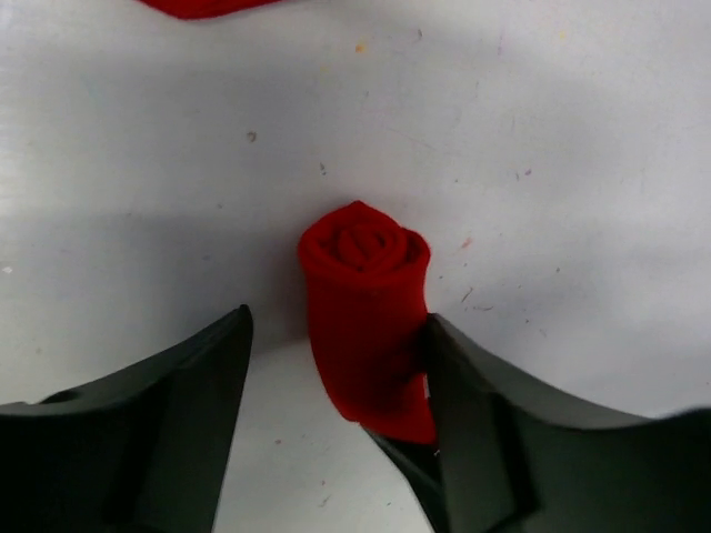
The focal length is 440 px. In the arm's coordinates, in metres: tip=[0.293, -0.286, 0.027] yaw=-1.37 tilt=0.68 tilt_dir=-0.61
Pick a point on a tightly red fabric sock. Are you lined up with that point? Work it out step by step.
Tightly red fabric sock: at (363, 263)
Spot straight below the gripper: (336, 321)
Offset right in the picture ~ 0.003 m
Offset up in the picture ~ 0.026 m
Picture right, in the arm's axes = (cos(yaw), sin(yaw)) = (cos(-1.37), sin(-1.37)) = (0.199, -0.980)
Picture up, in the arm's axes = (-sin(yaw), cos(yaw)) = (0.980, 0.199)
Move = offset right * picture right + offset up * picture up = 0.003 * (0.199, -0.980) + 0.026 * (0.980, 0.199) = (0.026, 0.002) m
New position = tip + move = (0.293, -0.286) + (0.026, 0.002) = (0.319, -0.284) m
Distance to move = sqrt(0.026**2 + 0.002**2) = 0.026 m
Lined up (within 0.02 m)? 0.026 >= 0.02, so no
